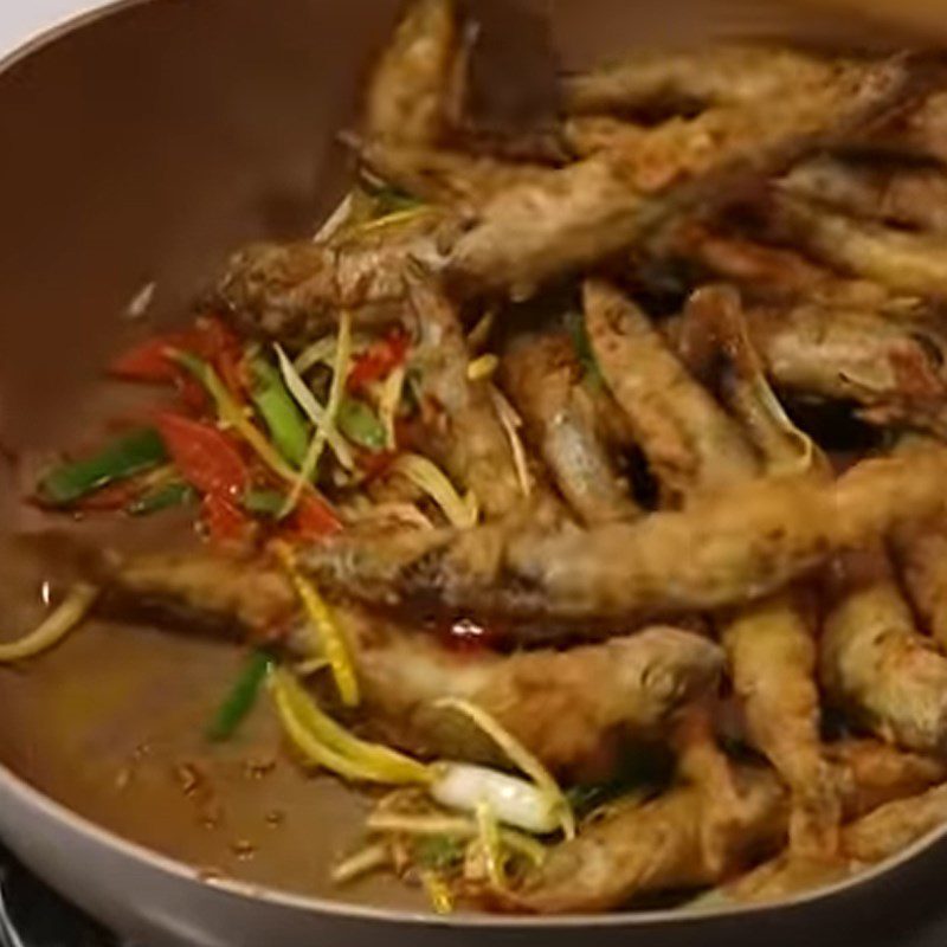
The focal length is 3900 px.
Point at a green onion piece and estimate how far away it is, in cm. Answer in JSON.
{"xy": [103, 468], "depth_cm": 87.6}
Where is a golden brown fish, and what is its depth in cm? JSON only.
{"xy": [431, 670], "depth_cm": 80.0}
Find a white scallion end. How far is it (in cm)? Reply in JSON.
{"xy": [495, 796], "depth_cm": 79.2}
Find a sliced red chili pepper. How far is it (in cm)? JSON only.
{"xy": [194, 342], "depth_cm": 91.2}
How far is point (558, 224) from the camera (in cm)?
86.3
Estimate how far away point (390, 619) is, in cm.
81.2
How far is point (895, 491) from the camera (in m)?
0.810
